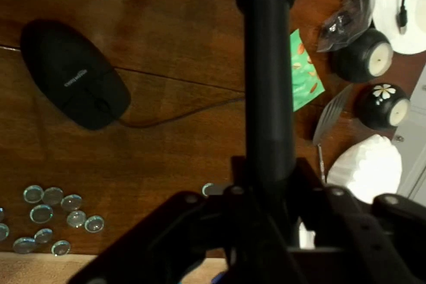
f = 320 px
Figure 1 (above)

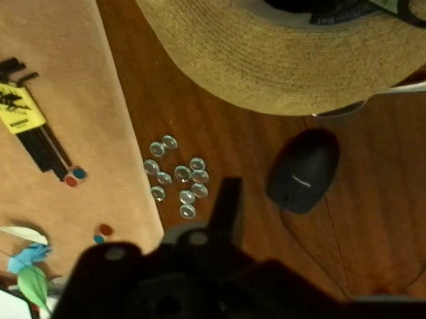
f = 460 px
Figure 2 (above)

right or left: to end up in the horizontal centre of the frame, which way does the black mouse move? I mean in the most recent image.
Left.

